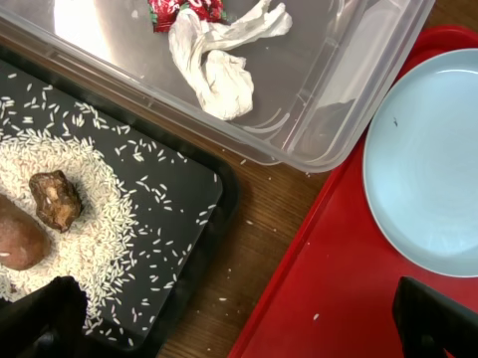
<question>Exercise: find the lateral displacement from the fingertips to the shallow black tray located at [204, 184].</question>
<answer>left by 2.7 cm</answer>
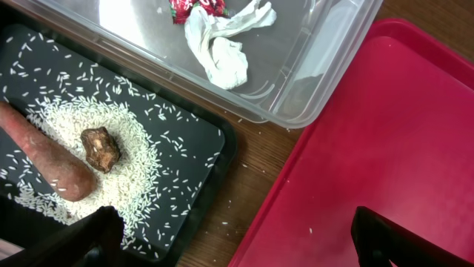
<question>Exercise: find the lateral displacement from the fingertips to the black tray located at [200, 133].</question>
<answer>left by 3.9 cm</answer>
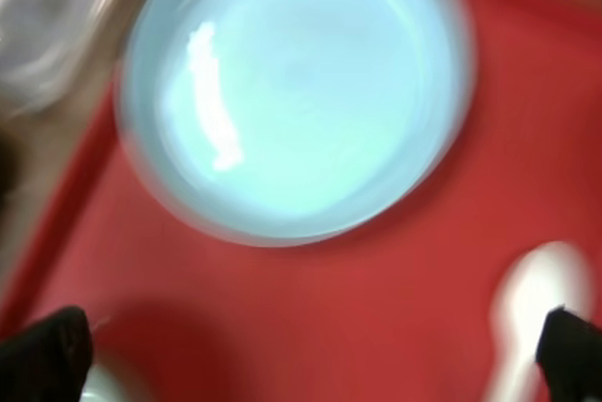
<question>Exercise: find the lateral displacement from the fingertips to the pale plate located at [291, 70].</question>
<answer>left by 1.5 cm</answer>
